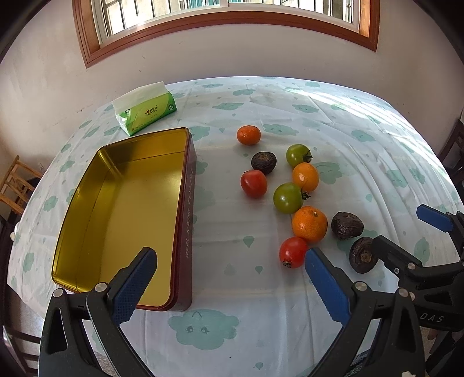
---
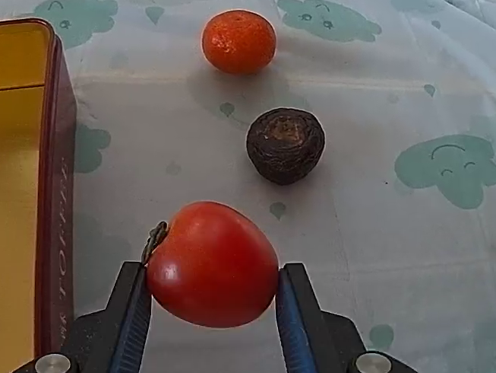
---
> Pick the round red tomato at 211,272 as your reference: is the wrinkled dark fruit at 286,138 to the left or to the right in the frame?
right
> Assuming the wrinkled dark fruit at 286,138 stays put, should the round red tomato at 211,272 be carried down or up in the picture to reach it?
up
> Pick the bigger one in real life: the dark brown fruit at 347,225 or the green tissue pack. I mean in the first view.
the green tissue pack
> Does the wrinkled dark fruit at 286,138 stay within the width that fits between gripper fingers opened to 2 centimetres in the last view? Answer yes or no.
no
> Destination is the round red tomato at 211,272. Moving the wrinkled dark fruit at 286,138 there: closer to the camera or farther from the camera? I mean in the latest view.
closer
